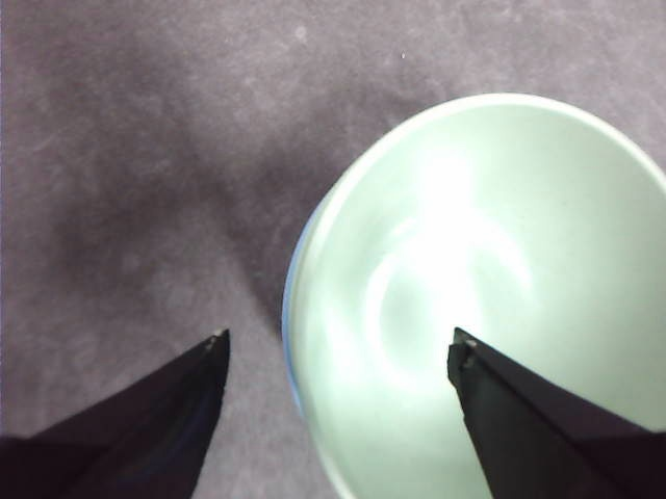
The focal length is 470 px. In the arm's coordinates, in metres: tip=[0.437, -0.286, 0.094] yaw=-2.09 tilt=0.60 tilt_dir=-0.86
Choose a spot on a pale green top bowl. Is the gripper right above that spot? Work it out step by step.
Pale green top bowl: at (488, 301)
Spot straight below the gripper: (322, 346)
Gap right in the picture ≈ 0.087 m
Gap up in the picture ≈ 0.021 m
Picture right, in the arm's axes = (cos(yaw), sin(yaw)) = (cos(-2.09), sin(-2.09)) = (-0.496, -0.868)
Picture up, in the arm's axes = (-sin(yaw), cos(yaw)) = (0.868, -0.496)
Move = gap right × picture right + gap up × picture up = 0.087 × (-0.496, -0.868) + 0.021 × (0.868, -0.496) = (-0.025, -0.086) m
New position = tip + move = (0.437, -0.286) + (-0.025, -0.086) = (0.412, -0.372) m
Distance to move = √((-0.025)² + (-0.086)²) = 0.090 m
Lined up (within 0.02 m)? 0.090 ≥ 0.02, so no
